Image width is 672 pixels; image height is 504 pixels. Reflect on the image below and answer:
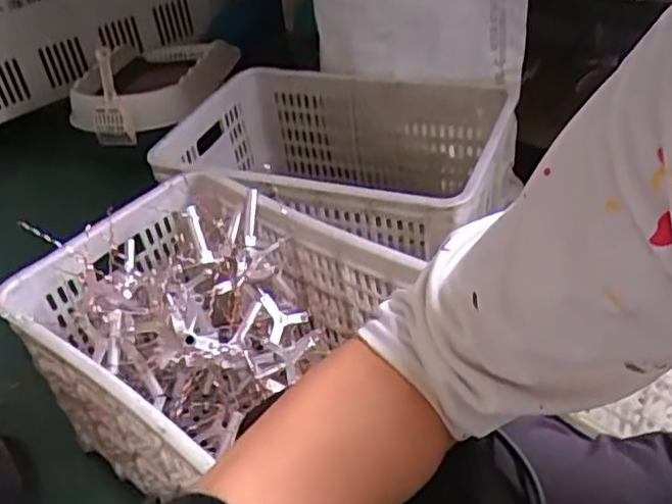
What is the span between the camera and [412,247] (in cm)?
87.0

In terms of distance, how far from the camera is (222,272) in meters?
0.808

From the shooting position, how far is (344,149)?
1112 mm

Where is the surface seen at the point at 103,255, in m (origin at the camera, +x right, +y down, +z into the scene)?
(-0.282, 0.004, 0.831)

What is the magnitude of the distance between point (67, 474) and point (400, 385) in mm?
756

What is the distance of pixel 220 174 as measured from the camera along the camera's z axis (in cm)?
88.7

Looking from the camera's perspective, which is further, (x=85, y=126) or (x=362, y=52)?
(x=85, y=126)

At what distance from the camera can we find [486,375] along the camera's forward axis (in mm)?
335

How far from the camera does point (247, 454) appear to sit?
0.312 meters

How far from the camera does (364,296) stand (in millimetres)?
828

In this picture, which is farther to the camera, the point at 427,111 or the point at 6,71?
the point at 6,71

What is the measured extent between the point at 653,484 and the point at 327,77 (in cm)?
77.1

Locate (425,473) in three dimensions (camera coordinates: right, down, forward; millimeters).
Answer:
(46, 114, 350)

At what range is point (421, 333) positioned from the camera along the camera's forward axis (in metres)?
0.342

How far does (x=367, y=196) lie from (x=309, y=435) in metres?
0.552

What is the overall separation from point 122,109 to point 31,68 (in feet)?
1.314

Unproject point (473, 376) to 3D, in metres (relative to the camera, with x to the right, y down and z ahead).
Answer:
(0.067, 0.061, 0.336)

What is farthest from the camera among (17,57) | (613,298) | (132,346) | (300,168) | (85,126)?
(17,57)

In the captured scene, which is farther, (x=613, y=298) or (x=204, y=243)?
(x=204, y=243)

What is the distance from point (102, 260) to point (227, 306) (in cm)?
16.1

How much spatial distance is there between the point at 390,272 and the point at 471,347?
444 millimetres

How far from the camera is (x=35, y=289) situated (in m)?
0.818

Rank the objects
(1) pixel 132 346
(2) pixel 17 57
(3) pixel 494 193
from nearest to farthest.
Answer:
1. (1) pixel 132 346
2. (3) pixel 494 193
3. (2) pixel 17 57
